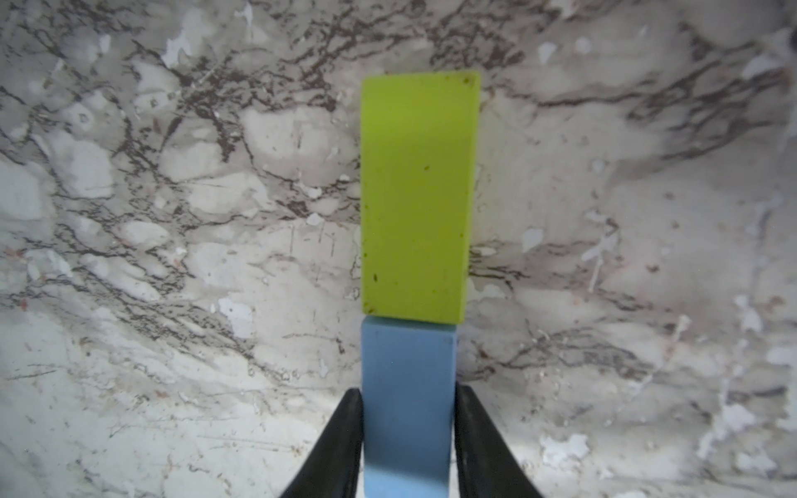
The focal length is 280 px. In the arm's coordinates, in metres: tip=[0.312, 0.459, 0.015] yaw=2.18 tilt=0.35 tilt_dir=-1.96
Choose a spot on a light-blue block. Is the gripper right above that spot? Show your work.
Light-blue block: pixel (408, 350)
Going straight down, the gripper lands at: (402, 406)
Offset right in the picture ≈ 0.003 m
Offset up in the picture ≈ 0.026 m
Picture right, in the arm's axes = (cos(yaw), sin(yaw)) = (cos(2.18), sin(2.18)) = (-0.572, 0.820)
Picture up, in the arm's axes = (-sin(yaw), cos(yaw)) = (-0.820, -0.572)
Move = offset right × picture right + offset up × picture up = 0.003 × (-0.572, 0.820) + 0.026 × (-0.820, -0.572) = (-0.023, -0.012) m
Goal = tip + move = (0.312, 0.459) + (-0.023, -0.012) = (0.289, 0.447) m
Distance to move = √((-0.023)² + (-0.012)²) = 0.026 m
Lined up (within 0.02 m)? 0.026 ≥ 0.02, so no
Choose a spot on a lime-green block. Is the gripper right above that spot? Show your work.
Lime-green block: pixel (411, 130)
Going straight down, the gripper lands at: (402, 406)
Offset right in the picture ≈ 0.003 m
Offset up in the picture ≈ 0.081 m
Picture right, in the arm's axes = (cos(yaw), sin(yaw)) = (cos(2.18), sin(2.18)) = (-0.572, 0.820)
Picture up, in the arm's axes = (-sin(yaw), cos(yaw)) = (-0.820, -0.572)
Move = offset right × picture right + offset up × picture up = 0.003 × (-0.572, 0.820) + 0.081 × (-0.820, -0.572) = (-0.068, -0.044) m
Goal = tip + move = (0.312, 0.459) + (-0.068, -0.044) = (0.244, 0.415) m
Distance to move = √((-0.068)² + (-0.044)²) = 0.081 m
Lined up (within 0.02 m)? 0.081 ≥ 0.02, so no
